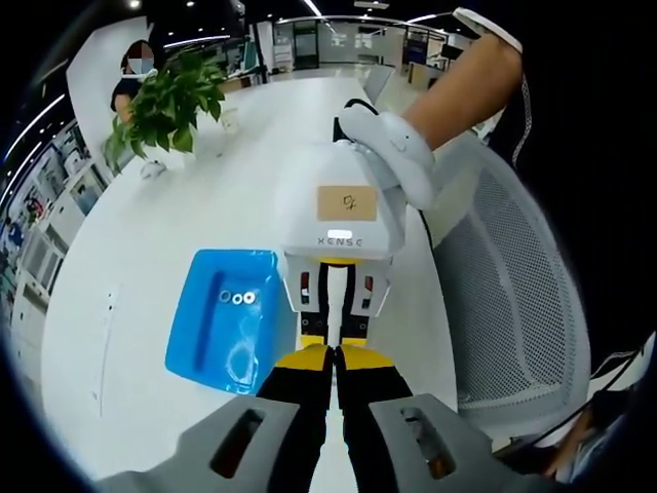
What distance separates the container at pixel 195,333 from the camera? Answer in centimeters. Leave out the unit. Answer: 22.7
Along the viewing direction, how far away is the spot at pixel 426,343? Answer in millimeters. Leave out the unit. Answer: 233
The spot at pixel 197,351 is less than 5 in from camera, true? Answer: No
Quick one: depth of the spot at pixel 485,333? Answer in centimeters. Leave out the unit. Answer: 22.4
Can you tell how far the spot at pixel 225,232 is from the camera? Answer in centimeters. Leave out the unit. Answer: 34.5
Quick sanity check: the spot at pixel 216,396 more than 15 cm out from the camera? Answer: Yes
